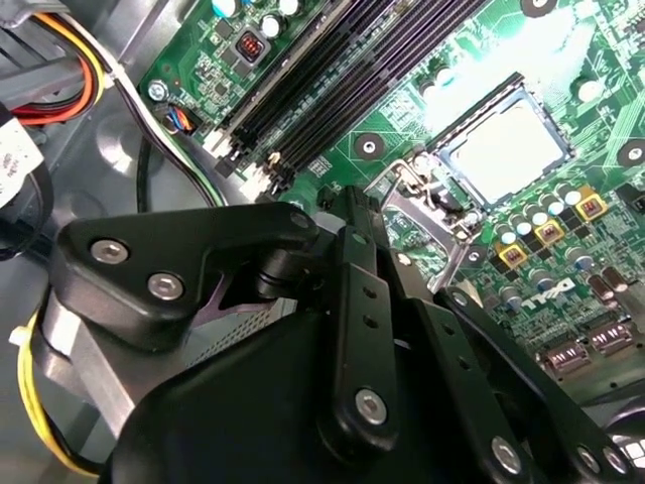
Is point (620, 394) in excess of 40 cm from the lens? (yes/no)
no
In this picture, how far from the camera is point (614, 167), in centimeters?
16.4
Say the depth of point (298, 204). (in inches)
7.2
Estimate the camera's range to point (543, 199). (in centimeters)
17.2
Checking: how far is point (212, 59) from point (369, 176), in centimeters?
7.7
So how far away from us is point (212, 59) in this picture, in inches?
5.8
